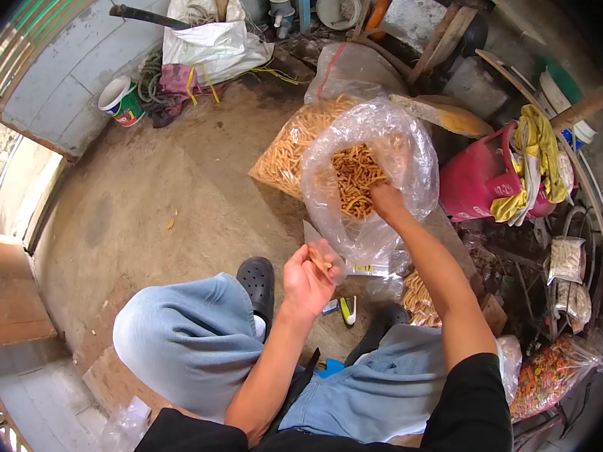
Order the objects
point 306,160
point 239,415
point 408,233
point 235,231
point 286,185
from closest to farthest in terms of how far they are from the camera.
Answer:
point 239,415
point 408,233
point 306,160
point 286,185
point 235,231

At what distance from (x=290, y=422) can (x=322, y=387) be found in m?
0.118

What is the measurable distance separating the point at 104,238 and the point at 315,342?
93.0cm

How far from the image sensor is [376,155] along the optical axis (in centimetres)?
56.9

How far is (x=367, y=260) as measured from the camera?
56.0 cm

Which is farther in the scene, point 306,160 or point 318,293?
point 306,160

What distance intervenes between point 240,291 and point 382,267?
431mm

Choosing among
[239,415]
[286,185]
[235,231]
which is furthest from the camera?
[235,231]

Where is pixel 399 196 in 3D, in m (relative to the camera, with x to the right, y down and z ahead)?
(0.227, -0.070, 0.499)

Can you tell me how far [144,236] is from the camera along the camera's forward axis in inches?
27.39

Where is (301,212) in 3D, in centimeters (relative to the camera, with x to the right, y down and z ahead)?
(-0.1, -4.0, 71.4)

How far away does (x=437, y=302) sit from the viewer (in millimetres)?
306

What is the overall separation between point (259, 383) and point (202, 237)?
0.531 m

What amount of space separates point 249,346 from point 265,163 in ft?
1.573

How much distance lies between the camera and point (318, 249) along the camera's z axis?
15.13 inches

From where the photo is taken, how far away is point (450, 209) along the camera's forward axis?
28.13 inches

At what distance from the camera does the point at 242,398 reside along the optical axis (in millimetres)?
272

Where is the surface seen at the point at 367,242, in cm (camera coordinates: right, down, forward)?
(17.5, 4.2, 59.1)

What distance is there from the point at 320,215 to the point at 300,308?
0.237 meters

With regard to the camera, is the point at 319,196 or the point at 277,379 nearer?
the point at 277,379

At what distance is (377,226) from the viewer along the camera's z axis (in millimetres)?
614

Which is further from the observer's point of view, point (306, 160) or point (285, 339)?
point (306, 160)

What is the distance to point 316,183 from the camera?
53.6 centimetres
